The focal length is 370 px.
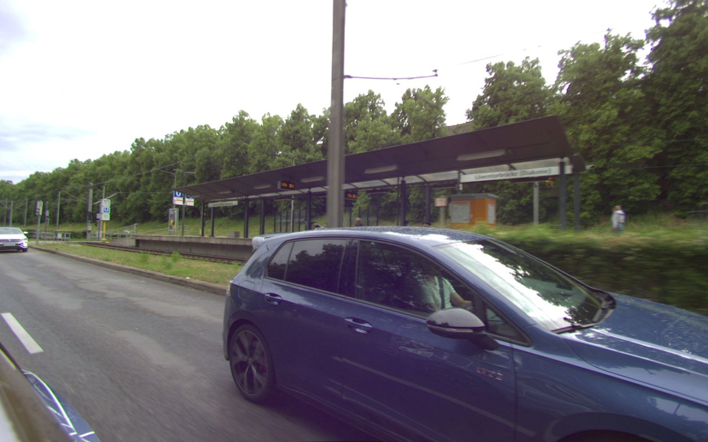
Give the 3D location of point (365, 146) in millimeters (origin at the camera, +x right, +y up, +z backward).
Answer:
(1961, 8075, -41605)

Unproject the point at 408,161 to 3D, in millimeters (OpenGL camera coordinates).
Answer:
(2286, 2141, -13952)

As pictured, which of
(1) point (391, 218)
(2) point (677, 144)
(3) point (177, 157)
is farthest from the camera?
(3) point (177, 157)

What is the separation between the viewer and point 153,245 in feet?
95.1

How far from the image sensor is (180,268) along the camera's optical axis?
12.0 metres

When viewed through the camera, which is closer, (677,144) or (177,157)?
(677,144)

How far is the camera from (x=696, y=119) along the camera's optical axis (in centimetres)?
2563

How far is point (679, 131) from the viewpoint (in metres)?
26.3

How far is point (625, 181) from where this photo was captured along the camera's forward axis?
27.7m

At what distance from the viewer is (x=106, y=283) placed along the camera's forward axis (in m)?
9.99

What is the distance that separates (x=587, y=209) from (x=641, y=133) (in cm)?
662

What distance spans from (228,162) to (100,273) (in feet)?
154

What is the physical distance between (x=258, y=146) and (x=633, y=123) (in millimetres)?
42964

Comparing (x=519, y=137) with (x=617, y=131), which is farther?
(x=617, y=131)

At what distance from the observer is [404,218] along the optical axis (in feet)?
50.7

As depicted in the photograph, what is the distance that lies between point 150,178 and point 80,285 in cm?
7440

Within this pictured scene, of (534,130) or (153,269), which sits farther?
(153,269)

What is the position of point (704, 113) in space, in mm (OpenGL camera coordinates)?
(24785, 7181, -25583)

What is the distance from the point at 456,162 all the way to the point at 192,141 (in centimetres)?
7767

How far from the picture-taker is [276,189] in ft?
68.2

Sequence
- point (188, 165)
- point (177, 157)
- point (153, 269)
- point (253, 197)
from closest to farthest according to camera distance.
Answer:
point (153, 269) < point (253, 197) < point (188, 165) < point (177, 157)

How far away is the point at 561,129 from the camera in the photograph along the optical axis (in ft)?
33.4

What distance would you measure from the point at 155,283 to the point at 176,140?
232 ft
